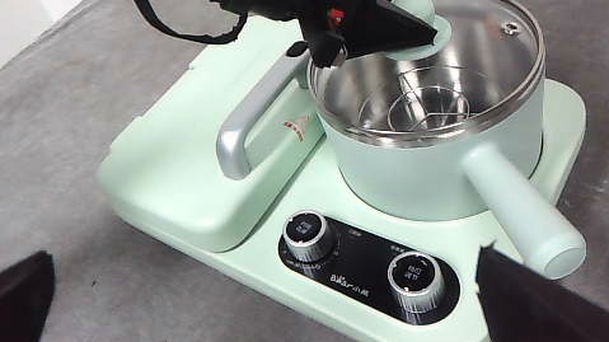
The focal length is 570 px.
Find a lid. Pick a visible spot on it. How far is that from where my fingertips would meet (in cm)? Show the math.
Where the fingertips would meet: at (269, 268), depth: about 12.3 cm
Lid: at (383, 99), depth: about 42.0 cm
Ahead = object depth - fingertip depth = 42.0 - 12.3 = 29.7 cm
Right of the fingertips: about 8.6 cm
Down from the fingertips: about -5.2 cm
Straight-line distance = sqrt(ahead^2 + right^2 + down^2) = sqrt(29.7^2 + 8.6^2 + (-5.2)^2) = 31.4 cm
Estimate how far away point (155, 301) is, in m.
0.502
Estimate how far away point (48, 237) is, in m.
0.605
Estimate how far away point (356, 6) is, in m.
0.347
